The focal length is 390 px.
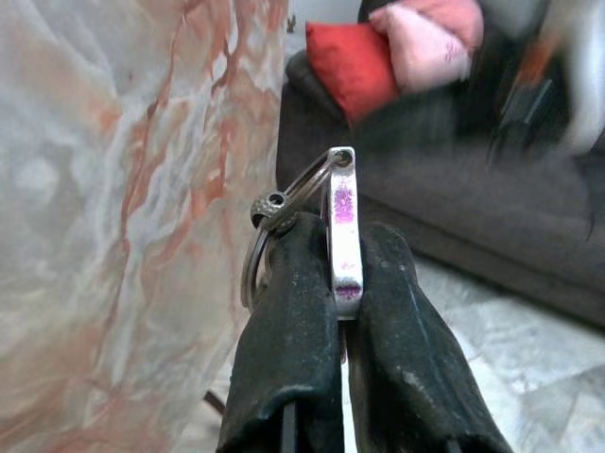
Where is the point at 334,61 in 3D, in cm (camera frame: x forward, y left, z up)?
(91.0, -7.6, 38.5)

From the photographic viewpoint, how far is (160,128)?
11.64 inches

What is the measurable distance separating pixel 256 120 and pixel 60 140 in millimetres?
275

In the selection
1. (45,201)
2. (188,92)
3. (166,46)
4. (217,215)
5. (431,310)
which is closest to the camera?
(431,310)

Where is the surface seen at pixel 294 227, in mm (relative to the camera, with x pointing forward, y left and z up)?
(91, 2, -1)

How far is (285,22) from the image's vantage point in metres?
0.46

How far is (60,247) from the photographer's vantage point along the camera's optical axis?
238 millimetres

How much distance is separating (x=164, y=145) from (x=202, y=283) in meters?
0.21

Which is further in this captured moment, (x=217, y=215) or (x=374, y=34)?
(x=374, y=34)

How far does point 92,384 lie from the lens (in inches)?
12.35

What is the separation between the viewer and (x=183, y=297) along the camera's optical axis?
424 mm

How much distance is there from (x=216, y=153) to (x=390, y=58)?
0.74m

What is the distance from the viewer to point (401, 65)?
94.4 centimetres

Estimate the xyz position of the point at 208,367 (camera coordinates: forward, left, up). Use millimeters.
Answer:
(578, 143, -220)

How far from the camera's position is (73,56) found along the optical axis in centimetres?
20.7

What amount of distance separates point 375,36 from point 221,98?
74.1cm

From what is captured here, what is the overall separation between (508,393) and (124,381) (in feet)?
3.09

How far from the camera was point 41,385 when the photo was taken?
10.22 inches

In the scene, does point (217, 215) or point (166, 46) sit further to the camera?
point (217, 215)

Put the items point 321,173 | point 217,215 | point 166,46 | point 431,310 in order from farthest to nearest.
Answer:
point 217,215 → point 166,46 → point 321,173 → point 431,310

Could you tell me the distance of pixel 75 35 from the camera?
20.4cm

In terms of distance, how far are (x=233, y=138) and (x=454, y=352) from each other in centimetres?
39.2

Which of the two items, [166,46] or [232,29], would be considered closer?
[166,46]
